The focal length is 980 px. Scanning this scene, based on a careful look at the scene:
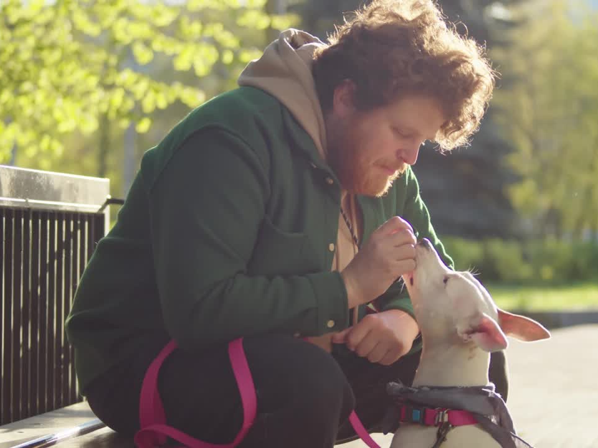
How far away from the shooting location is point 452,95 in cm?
310

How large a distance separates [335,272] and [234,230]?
0.33 metres

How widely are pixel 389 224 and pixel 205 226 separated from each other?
62 centimetres

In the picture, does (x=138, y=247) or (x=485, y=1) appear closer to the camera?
(x=138, y=247)

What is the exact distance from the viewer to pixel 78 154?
35.6 metres

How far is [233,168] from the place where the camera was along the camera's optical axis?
2.79 meters

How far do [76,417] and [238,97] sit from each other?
63.2 inches

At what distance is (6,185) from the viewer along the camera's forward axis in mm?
3694

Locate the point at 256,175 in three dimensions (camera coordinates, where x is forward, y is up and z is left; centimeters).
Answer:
(287, 14, 12)

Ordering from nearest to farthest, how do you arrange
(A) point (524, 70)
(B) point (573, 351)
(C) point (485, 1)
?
(B) point (573, 351) → (C) point (485, 1) → (A) point (524, 70)

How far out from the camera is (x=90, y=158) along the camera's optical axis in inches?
1373

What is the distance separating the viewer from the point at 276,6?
38.2 ft

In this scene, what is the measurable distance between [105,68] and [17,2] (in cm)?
145

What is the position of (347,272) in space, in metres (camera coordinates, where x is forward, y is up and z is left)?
(2.91, -0.14, -0.15)

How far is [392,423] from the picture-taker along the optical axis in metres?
3.22

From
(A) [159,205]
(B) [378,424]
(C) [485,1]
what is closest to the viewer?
(A) [159,205]

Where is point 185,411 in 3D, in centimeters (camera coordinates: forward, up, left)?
(285, -55, 33)

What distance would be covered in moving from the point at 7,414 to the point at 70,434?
14.6 inches

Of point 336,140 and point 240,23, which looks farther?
point 240,23

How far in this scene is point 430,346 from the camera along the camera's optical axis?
3.20 m

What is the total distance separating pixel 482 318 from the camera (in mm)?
2948

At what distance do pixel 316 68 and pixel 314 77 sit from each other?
31mm

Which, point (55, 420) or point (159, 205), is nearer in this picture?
point (159, 205)
